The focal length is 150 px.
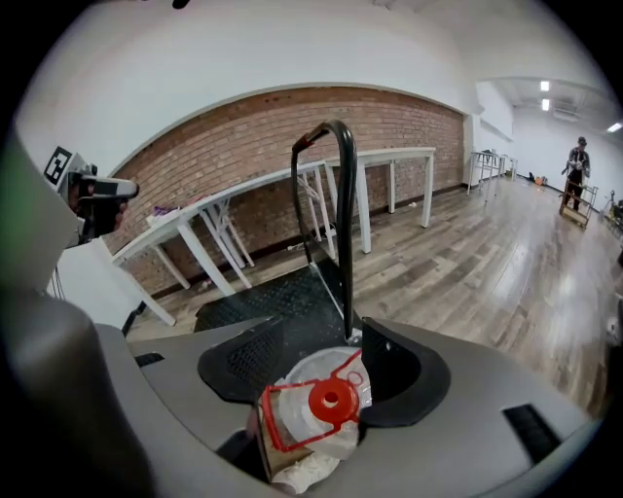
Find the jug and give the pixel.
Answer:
[331, 399]

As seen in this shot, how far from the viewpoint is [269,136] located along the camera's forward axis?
1001mm

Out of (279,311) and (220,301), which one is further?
(220,301)

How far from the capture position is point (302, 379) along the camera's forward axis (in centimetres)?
24.8

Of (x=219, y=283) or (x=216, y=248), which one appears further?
(x=216, y=248)

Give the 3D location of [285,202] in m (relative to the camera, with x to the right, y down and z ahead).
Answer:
(-0.315, -0.438, 1.314)

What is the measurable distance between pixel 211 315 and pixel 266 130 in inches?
55.24

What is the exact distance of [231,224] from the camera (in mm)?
1125

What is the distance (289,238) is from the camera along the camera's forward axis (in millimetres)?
1496

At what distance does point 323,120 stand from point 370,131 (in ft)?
1.658

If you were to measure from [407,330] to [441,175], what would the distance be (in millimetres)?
2791

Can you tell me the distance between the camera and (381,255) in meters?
1.112

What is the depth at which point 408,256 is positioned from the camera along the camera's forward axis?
3.383ft

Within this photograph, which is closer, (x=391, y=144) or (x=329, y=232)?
(x=329, y=232)

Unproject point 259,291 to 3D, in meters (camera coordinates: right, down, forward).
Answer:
(-0.360, 0.249, 0.829)

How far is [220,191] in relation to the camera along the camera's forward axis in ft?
3.523

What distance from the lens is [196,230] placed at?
3.742ft

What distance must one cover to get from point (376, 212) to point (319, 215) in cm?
72.3
